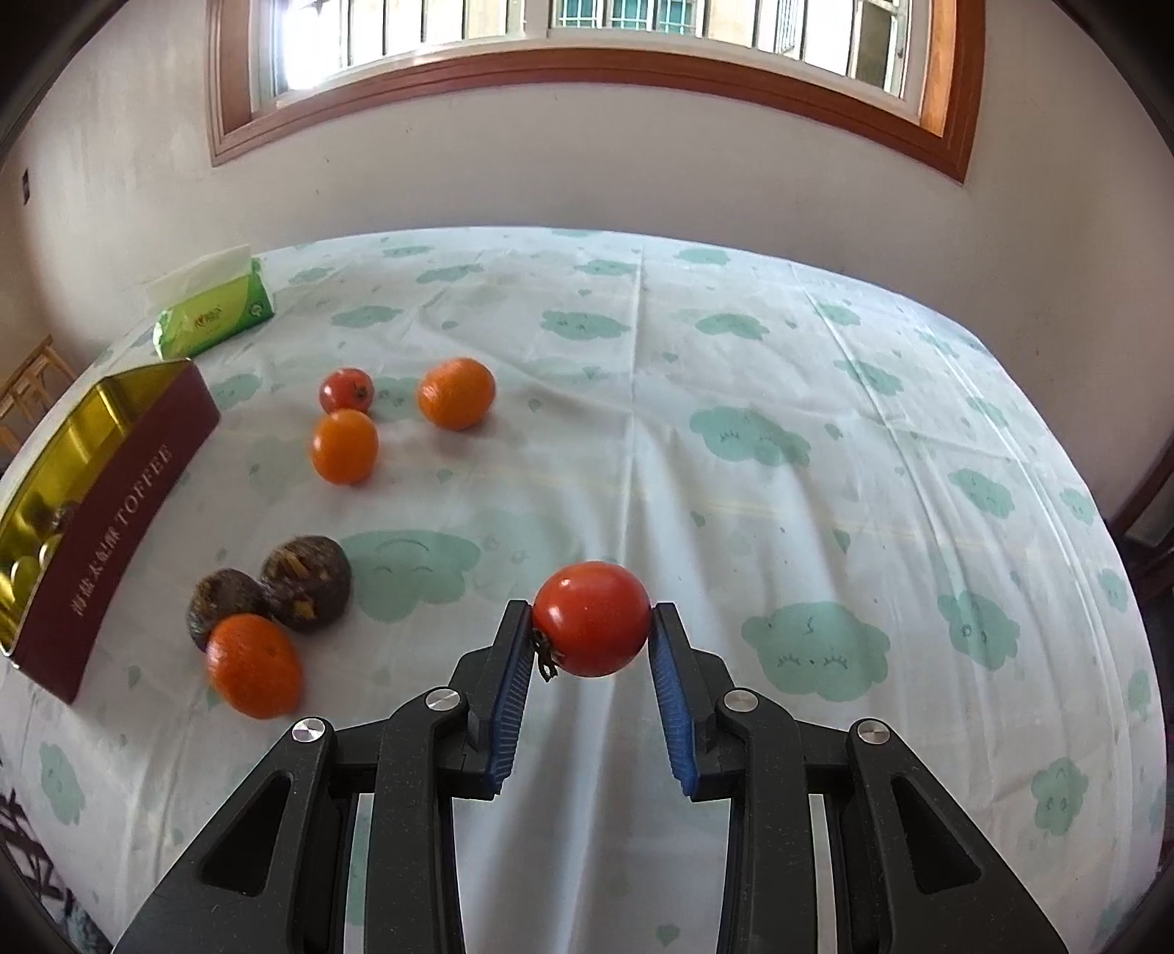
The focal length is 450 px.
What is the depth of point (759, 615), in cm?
16.7
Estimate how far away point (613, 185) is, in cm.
61.2
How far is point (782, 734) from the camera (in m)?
0.067
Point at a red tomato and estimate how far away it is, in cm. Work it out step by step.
Pixel: (591, 618)
Edge pixels: (531, 622), (651, 617)
Apparent span = √((651 − 531)² + (622 − 617)²) = 120 px
Actual span ≈ 3.0 cm
Distance = focal length × actual span / apparent span = 450 × 3.0 / 120 = 11.2 cm
